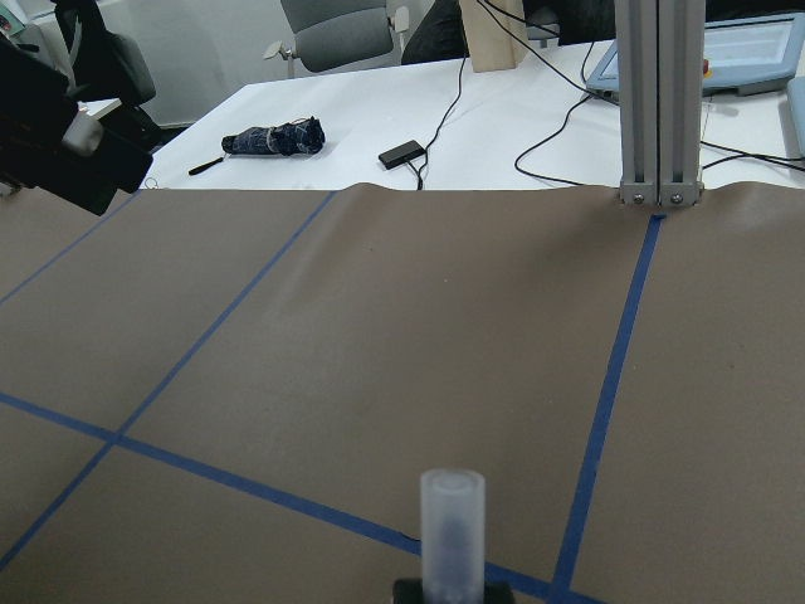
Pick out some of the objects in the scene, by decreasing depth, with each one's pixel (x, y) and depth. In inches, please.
1. gray office chair: [328, 34]; 95.8 in
2. gray office chair: [546, 19]; 53.4 in
3. cardboard piece: [491, 48]; 46.2 in
4. dark blue rolled cloth: [306, 136]; 44.3 in
5. black power adapter: [408, 151]; 39.8 in

